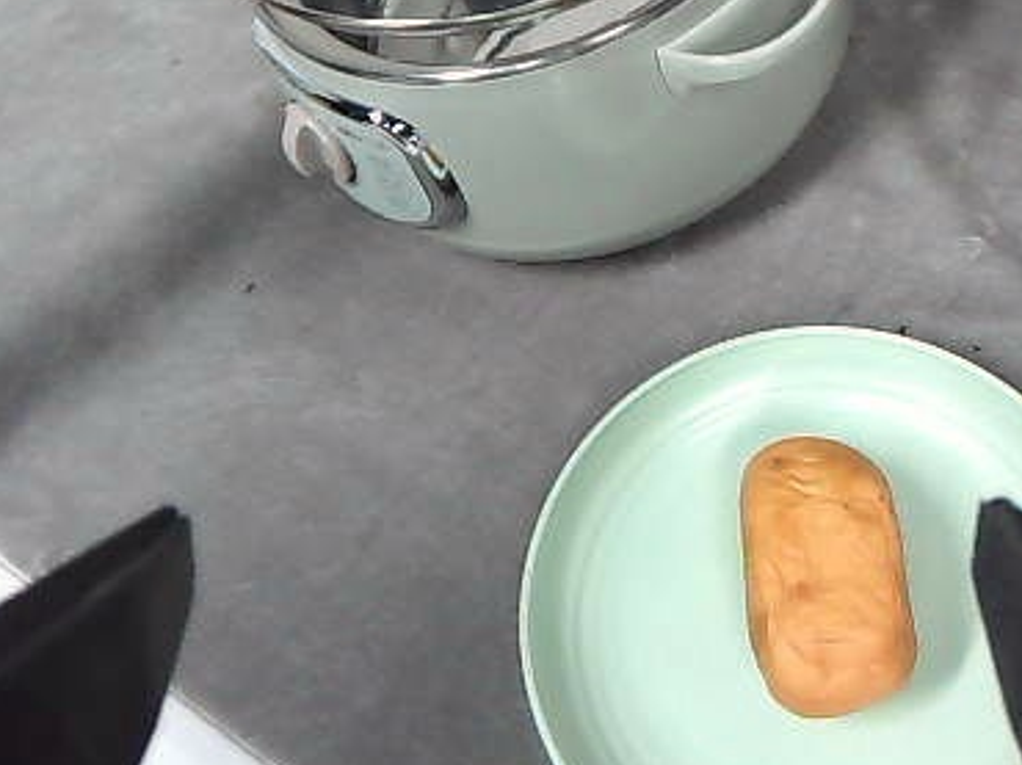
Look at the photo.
Is the breadth of the potato @ 830,570 smaller than 2 cm? (yes/no) Answer: no
From this vantage point, how far off is the green plate @ 644,666, in centimeters? Round it. Reply in plain English. Answer: 43 cm or so.
how long the potato @ 830,570 is, in centimeters? Round it. Reply in plain English. Answer: Probably 9 cm.
